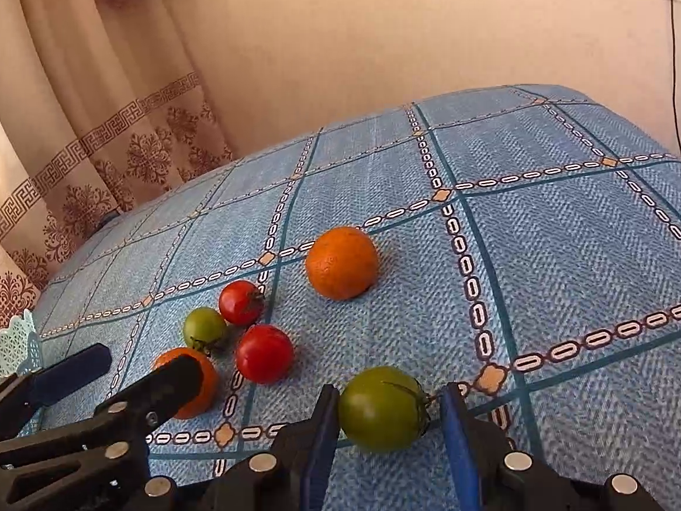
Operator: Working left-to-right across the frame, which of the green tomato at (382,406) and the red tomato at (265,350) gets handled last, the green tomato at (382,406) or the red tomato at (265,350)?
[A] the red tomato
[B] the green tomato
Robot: B
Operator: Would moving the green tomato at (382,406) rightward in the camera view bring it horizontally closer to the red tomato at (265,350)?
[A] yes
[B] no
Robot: B
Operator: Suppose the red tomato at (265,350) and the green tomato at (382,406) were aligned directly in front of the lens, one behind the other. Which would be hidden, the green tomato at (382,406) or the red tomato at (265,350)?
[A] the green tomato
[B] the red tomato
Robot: B
